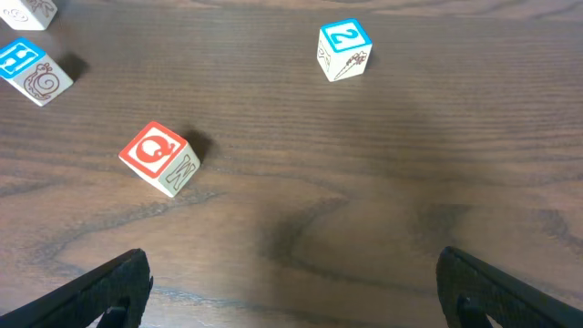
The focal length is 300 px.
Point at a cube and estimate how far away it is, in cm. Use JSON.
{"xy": [31, 71], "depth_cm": 20.4}
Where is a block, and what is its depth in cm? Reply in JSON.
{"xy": [158, 155], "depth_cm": 17.1}
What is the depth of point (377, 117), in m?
0.217
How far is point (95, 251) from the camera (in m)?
0.176
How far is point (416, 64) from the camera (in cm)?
24.0
